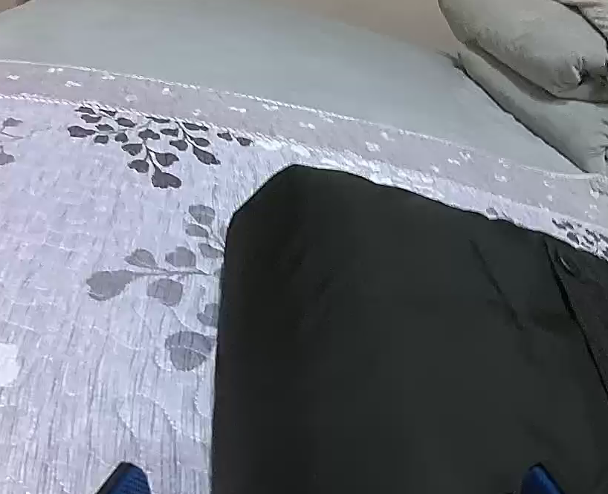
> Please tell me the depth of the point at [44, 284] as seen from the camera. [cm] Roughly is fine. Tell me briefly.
The distance between the lens and the point at [44, 284] is 22 centimeters.
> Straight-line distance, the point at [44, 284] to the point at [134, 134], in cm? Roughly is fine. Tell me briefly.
The distance separating the point at [44, 284] and the point at [134, 134] is roughly 21 centimeters.
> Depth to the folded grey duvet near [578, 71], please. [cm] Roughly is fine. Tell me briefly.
The folded grey duvet near [578, 71] appears at a camera distance of 84 centimeters.
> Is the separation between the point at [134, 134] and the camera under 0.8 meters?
yes
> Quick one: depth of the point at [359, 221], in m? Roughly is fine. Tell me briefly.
The point at [359, 221] is at a depth of 0.19 meters.
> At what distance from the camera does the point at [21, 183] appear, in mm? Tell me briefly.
The distance from the camera to the point at [21, 183] is 288 millimeters.
